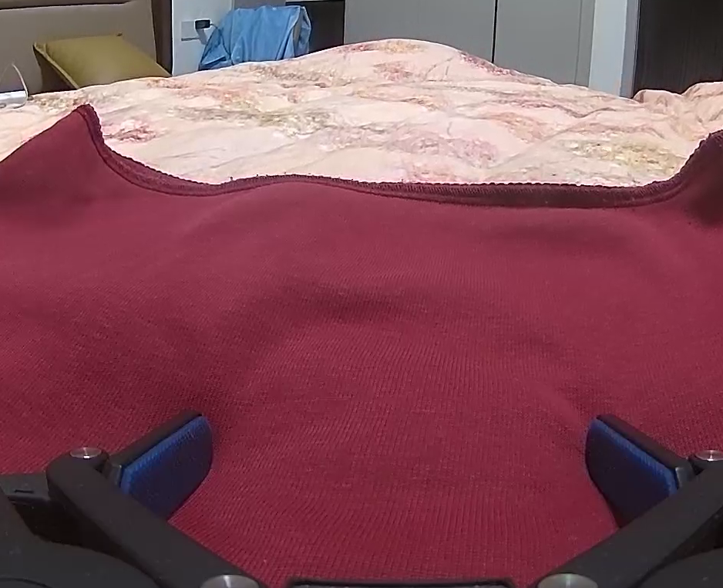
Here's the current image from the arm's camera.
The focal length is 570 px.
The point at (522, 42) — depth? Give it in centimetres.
252.8 cm
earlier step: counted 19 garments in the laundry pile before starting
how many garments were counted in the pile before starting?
there were 19 garments in the pile.
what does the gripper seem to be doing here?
it looks like it's handling or folding a piece of clothing on a bed.
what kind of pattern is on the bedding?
a soft floral-looking print
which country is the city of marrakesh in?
marrakesh is in morocco.
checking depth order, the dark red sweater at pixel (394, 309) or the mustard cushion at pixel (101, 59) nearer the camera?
The dark red sweater
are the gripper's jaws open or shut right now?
they're open, with a wide gap between them.
